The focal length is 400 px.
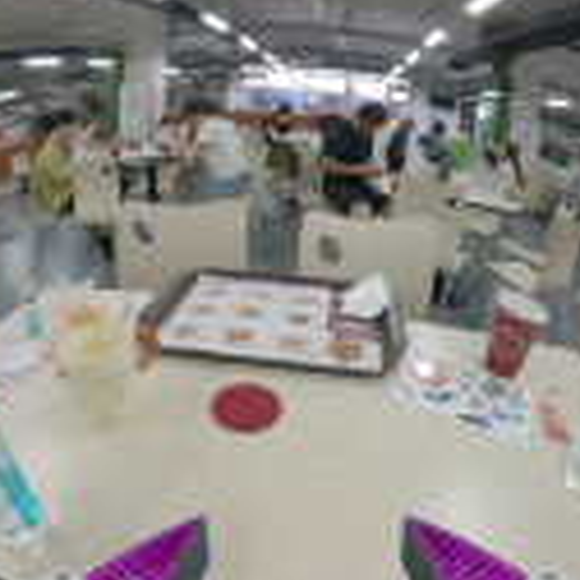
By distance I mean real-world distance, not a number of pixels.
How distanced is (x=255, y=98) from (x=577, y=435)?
766.9 centimetres

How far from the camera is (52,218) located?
259.1 cm

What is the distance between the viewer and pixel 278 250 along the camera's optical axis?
3.23 metres

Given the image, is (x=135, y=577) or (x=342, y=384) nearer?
(x=135, y=577)

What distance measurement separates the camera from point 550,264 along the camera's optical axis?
68.30 inches

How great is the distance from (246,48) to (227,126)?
5286 mm

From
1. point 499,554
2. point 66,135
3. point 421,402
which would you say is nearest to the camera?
point 499,554

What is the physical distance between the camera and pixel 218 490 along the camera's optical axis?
36.8cm

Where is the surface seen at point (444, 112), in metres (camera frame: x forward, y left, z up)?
(6.754, -2.811, 3.541)

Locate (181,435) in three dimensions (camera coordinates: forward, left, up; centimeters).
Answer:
(43.6, 12.9, -16.4)

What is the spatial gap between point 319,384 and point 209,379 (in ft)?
0.50

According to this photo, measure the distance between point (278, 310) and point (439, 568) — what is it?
620 mm

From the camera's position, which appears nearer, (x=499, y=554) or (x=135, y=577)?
(x=135, y=577)

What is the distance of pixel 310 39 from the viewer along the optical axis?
21.258ft

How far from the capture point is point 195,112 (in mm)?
2607

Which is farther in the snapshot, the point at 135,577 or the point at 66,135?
the point at 66,135

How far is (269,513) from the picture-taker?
13.64 inches

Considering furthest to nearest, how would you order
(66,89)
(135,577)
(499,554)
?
(66,89) → (499,554) → (135,577)

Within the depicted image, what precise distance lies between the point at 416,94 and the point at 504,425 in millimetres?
7743

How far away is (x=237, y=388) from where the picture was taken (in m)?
0.52

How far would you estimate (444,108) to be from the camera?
264.89 inches

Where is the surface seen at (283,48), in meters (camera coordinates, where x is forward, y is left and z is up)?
(6.648, 0.196, 4.713)

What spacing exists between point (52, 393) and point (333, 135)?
262.0 cm
